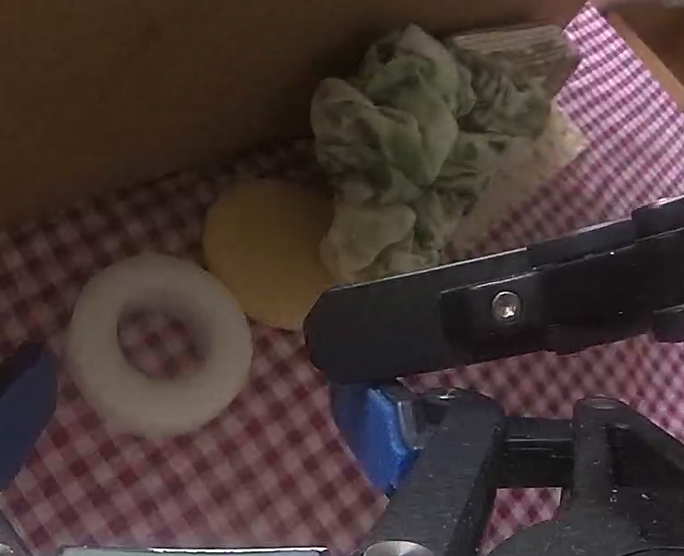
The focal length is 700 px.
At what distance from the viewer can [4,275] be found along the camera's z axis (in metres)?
0.168

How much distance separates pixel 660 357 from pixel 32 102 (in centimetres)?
25.2

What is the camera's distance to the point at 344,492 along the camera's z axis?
0.601ft

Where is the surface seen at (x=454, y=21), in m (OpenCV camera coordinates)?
(0.040, -0.083, 0.220)

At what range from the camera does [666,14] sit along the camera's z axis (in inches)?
43.86

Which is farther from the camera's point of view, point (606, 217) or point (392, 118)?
point (606, 217)

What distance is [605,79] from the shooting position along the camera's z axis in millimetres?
366

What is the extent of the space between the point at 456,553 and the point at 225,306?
128mm

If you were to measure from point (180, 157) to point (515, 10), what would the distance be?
0.139 metres

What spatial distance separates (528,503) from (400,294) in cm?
11.7

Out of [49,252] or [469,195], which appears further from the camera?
[469,195]

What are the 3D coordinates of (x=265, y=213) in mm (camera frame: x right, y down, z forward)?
(-23, -20, 213)

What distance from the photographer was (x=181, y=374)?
0.579 ft

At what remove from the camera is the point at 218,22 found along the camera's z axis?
0.149 meters

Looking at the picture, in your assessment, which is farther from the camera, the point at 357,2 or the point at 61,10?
the point at 357,2

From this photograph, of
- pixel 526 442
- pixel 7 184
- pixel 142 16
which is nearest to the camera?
pixel 526 442

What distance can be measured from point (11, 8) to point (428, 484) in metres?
0.103

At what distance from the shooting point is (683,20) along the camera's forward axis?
45.05 inches

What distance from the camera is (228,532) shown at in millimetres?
165

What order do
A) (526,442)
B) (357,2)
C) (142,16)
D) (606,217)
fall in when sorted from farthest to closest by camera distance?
(606,217) > (357,2) > (142,16) > (526,442)

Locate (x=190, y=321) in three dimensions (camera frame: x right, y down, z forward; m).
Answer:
(-0.040, 0.012, 0.185)

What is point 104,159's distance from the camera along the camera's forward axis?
0.564 feet

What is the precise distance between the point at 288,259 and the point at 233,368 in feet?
0.136
